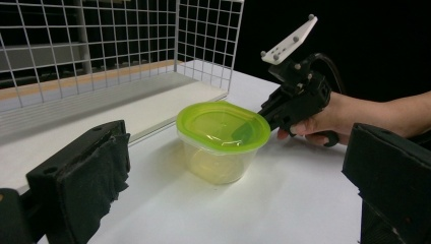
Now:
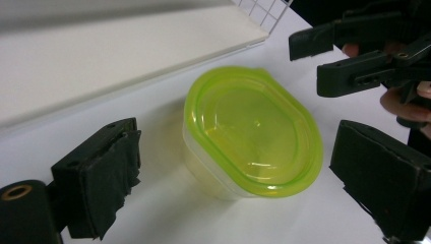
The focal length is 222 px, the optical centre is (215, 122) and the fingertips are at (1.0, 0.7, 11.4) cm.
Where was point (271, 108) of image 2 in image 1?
[230, 118]
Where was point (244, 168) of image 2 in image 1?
[218, 146]
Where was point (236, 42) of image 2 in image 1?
[203, 100]
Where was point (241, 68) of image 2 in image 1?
[207, 102]
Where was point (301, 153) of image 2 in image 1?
[255, 132]
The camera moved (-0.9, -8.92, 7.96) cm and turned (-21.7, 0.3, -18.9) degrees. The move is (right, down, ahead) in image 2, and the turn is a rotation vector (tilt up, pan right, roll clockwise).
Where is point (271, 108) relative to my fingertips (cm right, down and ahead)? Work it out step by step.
In image 1: (230, 118)
Lens distortion: small
Corrected for the turn = (230, 118) rotated by (21.7, -0.3, 18.9) degrees = (245, 36)
Parallax in y = 36 − 108 = -72 px
Pixels from centre = 36 − 122 = -86 px
Depth = (focal length × move down − pixels from centre × move ahead) / parallax = (222 × (-8.92) − (-86) × 7.96) / (-72) = (-1980.24 − (-684.56)) / (-72) = -1295.68 / (-72) = 18.0 cm
Right of the camera = (x − centre x) × depth / focal length = (271 − 215) × 18.0 / 222 = 4.5 cm
Down from the camera = (y − centre y) × depth / focal length = (108 − 122) × 18.0 / 222 = -1.1 cm
Offset = (right, down, depth) − fingertips = (4.5, -1.1, 18.0) − (1.0, 0.7, 11.4) = (3.5, -1.8, 6.6) cm
Would the fingertips close on that exact spot? no
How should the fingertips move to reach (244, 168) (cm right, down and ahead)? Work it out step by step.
In image 1: (218, 146)
Lens distortion: small
Corrected for the turn = (218, 146) rotated by (21.7, -0.3, 18.9) degrees = (223, 61)
Parallax in y = 61 − 168 = -107 px
Pixels from centre = 61 − 122 = -61 px
Depth = (focal length × move down − pixels from centre × move ahead) / parallax = (222 × (-8.92) − (-61) × 7.96) / (-107) = (-1980.24 − (-485.56)) / (-107) = -1494.68 / (-107) = 14.0 cm
Right of the camera = (x − centre x) × depth / focal length = (244 − 215) × 14.0 / 222 = 1.8 cm
Down from the camera = (y − centre y) × depth / focal length = (168 − 122) × 14.0 / 222 = 2.9 cm
Offset = (right, down, depth) − fingertips = (1.8, 2.9, 14.0) − (1.0, 0.7, 11.4) = (0.8, 2.2, 2.6) cm
Would the fingertips close on that exact spot? no
